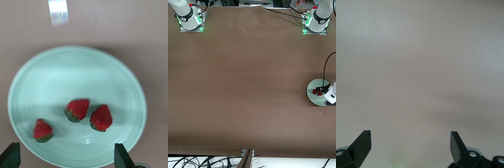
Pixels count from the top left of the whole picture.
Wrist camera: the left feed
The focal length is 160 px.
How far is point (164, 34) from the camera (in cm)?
20.5
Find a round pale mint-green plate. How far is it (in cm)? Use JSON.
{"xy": [68, 67], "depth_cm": 22.5}
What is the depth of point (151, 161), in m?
0.273
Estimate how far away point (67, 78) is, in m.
0.232
